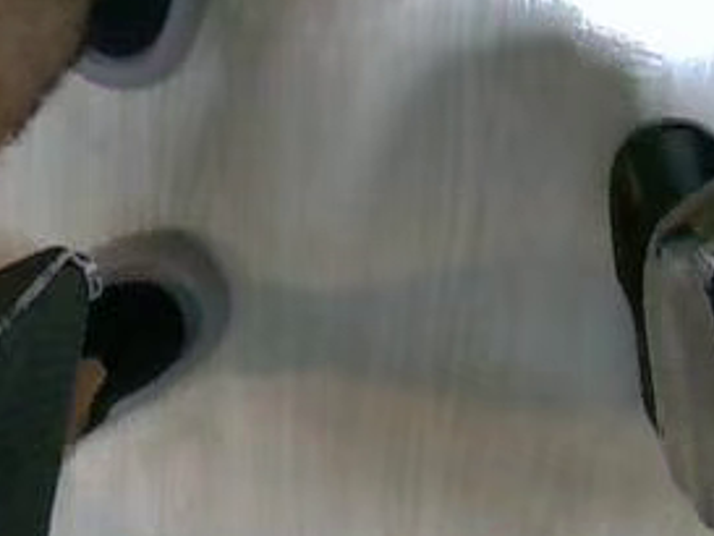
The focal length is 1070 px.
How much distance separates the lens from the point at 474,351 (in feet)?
2.164

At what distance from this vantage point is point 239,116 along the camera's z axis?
625mm

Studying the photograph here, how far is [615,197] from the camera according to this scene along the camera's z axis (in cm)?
58.3

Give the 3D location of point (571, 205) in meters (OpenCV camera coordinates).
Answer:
(0.122, -0.037, 0.613)

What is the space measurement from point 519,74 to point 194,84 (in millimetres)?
187

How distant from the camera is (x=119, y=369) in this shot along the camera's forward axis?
1.894 feet

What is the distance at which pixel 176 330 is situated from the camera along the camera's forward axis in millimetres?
613

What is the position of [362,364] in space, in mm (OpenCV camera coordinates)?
(3, 58, 669)

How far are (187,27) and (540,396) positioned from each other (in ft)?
1.001

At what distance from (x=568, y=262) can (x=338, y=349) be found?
149mm

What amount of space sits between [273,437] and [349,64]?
0.847 feet

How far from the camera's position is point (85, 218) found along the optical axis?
66.3cm

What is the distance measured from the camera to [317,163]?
627 mm

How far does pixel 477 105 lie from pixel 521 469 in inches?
9.44

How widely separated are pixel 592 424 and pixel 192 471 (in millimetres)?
263

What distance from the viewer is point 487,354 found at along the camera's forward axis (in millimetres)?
659

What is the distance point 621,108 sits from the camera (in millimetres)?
577

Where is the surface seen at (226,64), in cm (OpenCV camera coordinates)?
(-7.6, -11.9, 61.1)
